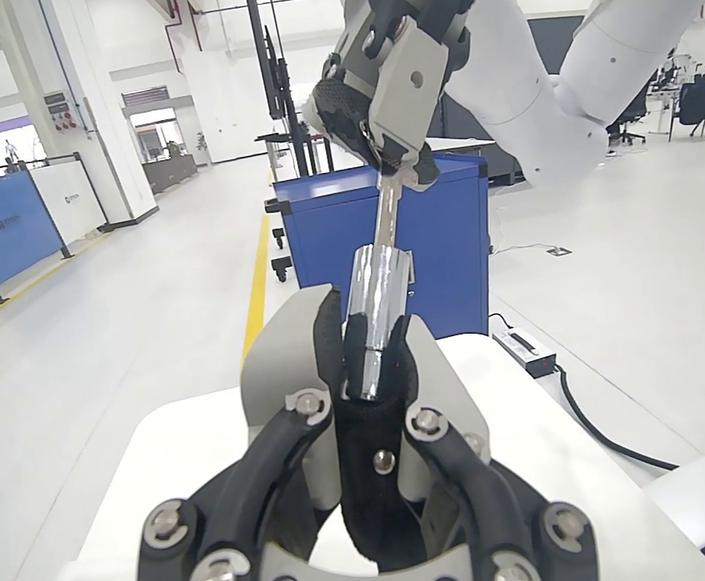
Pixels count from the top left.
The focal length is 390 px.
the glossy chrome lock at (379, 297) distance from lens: 0.123m
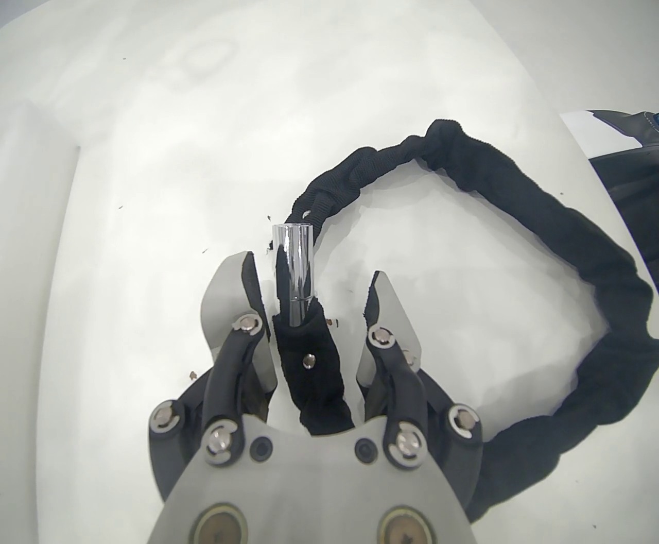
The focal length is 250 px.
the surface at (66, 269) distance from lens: 0.161m
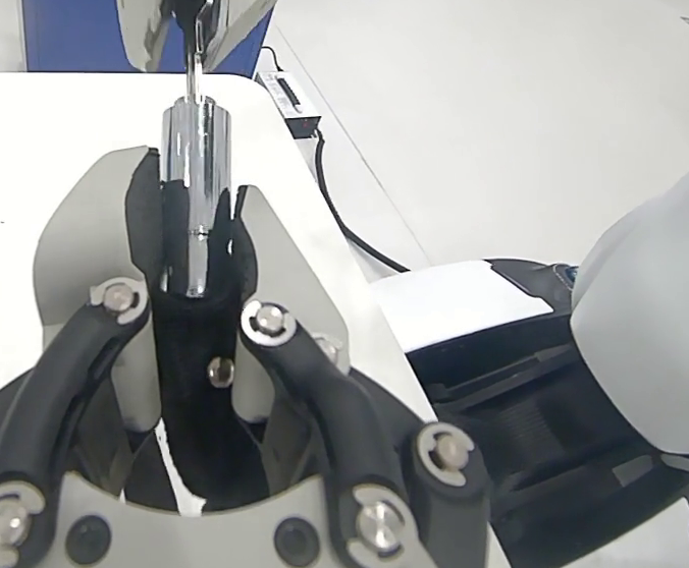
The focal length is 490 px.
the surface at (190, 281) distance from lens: 0.107m
